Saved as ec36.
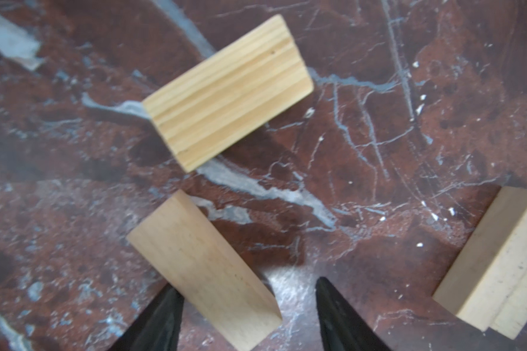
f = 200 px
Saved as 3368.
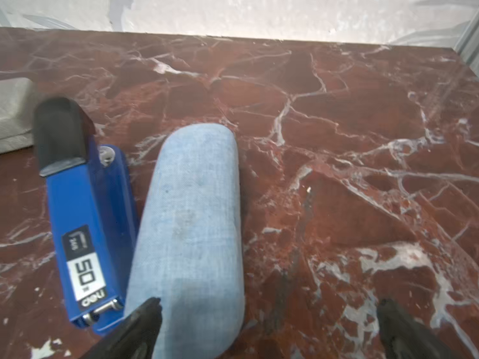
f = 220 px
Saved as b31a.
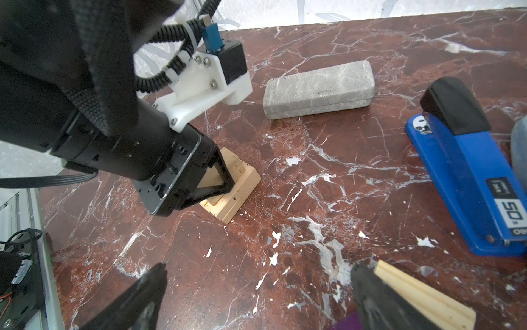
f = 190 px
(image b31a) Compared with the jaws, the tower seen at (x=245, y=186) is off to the left.
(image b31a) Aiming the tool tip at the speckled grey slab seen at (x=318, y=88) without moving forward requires 9.6 cm to the right and 5.9 cm up.
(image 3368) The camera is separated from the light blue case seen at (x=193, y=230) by 12.7 cm.
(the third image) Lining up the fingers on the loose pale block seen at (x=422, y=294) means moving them 12.9 cm to the right and 5.9 cm down.
